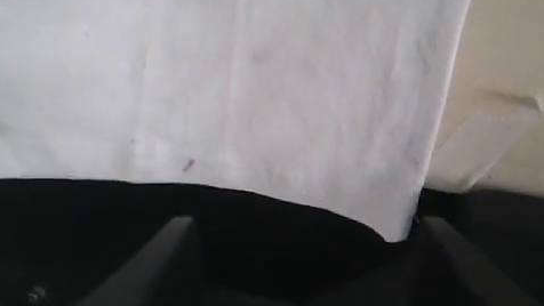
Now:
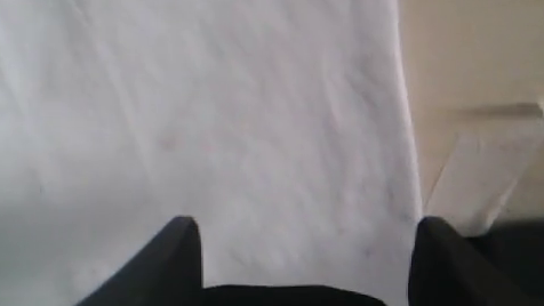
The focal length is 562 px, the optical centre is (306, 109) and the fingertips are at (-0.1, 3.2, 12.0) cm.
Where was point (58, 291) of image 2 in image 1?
[113, 155]
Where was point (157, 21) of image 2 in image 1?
out of view
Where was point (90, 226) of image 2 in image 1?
[166, 108]
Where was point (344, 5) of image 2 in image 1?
out of view
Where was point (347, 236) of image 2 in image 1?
[364, 169]
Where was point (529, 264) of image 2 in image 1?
[495, 213]
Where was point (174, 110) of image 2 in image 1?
[275, 32]
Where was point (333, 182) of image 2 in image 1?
[371, 121]
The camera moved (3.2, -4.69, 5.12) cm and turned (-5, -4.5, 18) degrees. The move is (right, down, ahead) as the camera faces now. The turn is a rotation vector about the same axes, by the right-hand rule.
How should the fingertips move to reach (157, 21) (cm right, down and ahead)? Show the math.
Match in image 1: out of view, so can't triangulate
Depth ~ 15.1 cm
Right of the camera = (x - centre x) * depth / focal length = (157 - 306) * 15.1 / 562 = -4.0 cm
Down from the camera = (y - centre y) * depth / focal length = (21 - 109) * 15.1 / 562 = -2.4 cm
From the fingertips = (right, down, depth) - fingertips = (-4.0, -2.4, 15.1) - (-0.1, 3.2, 12.0) = (-3.9, -5.6, 3.1) cm
Between the fingers? no
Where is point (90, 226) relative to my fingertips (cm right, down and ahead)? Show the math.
Match in image 1: (166, 108)
Lens distortion: small
Without the rotation = (166, 108) rotated by (5, 4.5, -18) degrees = (210, 96)
Shift in y = 96 - 226 = -130 px
Pixels from centre = 96 - 109 = -13 px
Depth = (focal length * move down - pixels from centre * move ahead) / shift = (562 * (-4.69) - (-13) * 5.12) / (-130) = (-2635.78 - (-66.56)) / (-130) = -2569.22 / (-130) = 19.8 cm
Right of the camera = (x - centre x) * depth / focal length = (90 - 306) * 19.8 / 562 = -7.6 cm
Down from the camera = (y - centre y) * depth / focal length = (226 - 109) * 19.8 / 562 = 4.1 cm
From the fingertips = (right, down, depth) - fingertips = (-7.6, 4.1, 19.8) - (-0.1, 3.2, 12.0) = (-7.5, 0.9, 7.8) cm
Between the fingers? no
